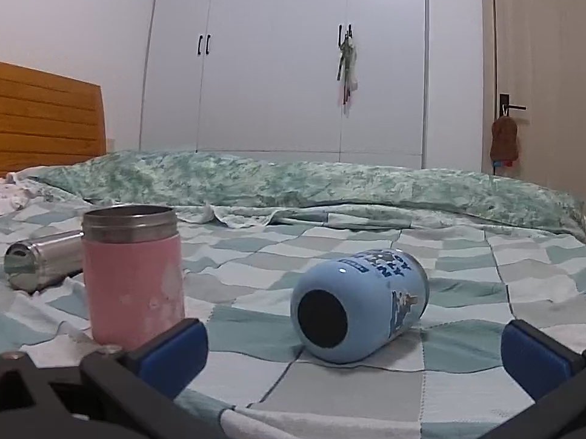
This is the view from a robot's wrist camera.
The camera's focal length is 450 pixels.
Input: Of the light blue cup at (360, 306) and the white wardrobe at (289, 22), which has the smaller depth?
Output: The light blue cup.
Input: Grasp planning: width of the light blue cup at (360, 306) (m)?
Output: Roughly 0.077 m.
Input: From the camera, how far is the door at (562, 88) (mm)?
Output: Roughly 2154 mm.
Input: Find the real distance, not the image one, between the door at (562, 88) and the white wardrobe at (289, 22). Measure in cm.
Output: Roughly 154.0 cm.
